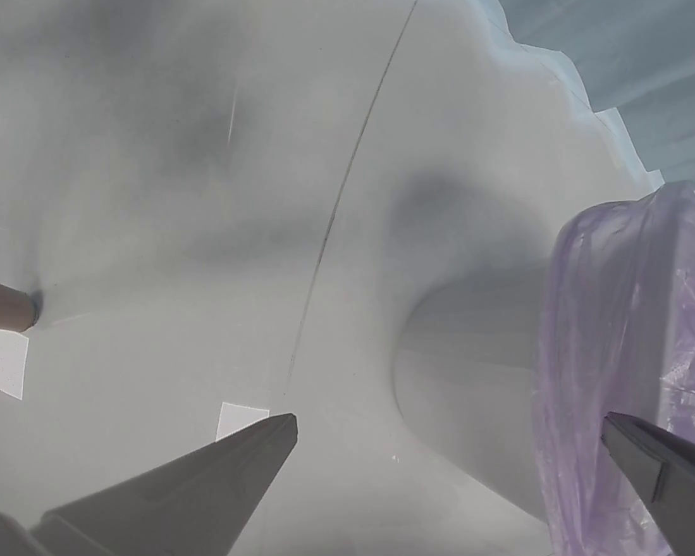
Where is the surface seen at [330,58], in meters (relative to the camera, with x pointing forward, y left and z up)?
(0.287, 0.027, 0.211)

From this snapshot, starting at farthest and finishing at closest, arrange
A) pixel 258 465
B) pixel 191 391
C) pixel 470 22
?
1. pixel 470 22
2. pixel 191 391
3. pixel 258 465

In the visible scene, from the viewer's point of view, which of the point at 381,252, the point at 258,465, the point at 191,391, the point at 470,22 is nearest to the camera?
the point at 258,465

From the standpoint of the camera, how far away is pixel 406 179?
30.2 centimetres

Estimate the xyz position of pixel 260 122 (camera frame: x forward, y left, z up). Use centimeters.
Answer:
(26.2, 7.7, 12.7)

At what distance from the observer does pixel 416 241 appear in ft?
0.995

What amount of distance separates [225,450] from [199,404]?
7.18 inches

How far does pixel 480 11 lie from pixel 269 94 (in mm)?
368

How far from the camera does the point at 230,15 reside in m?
0.264

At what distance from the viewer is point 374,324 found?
280 mm

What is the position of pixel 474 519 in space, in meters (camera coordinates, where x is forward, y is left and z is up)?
(0.304, -0.125, -0.279)

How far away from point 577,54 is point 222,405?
26.92 inches

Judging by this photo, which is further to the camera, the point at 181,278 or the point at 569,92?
the point at 569,92

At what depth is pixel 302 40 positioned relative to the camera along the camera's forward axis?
28.2 centimetres

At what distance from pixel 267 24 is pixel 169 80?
0.362ft

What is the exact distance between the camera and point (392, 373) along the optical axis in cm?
28.4

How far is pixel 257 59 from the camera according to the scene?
26.6 cm

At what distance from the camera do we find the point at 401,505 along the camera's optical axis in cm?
27.8

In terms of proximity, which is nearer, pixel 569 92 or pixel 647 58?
pixel 647 58

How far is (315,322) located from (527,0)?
47.7cm

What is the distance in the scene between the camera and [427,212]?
12.16 inches

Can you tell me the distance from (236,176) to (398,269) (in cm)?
15.7

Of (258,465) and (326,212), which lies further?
(326,212)
